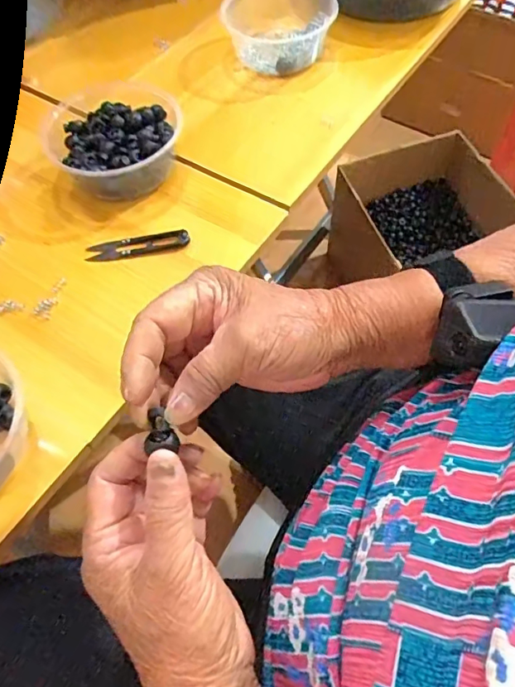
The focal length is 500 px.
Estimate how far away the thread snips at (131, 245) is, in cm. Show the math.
Edge pixels: (87, 256), (190, 237)
Real span ~ 10.3 cm
Span in the image = sqrt((190 - 87)**2 + (256 - 237)**2) = 105 px
Depth = focal length * real span / span in the image = 500 * 10.3 / 105 = 49.0 cm
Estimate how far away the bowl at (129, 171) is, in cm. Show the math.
Edge pixels: (42, 135), (179, 135)
Real span ~ 14.5 cm
Span in the image = 179 - 42 = 137 px
Depth = focal length * real span / span in the image = 500 * 14.5 / 137 = 52.9 cm
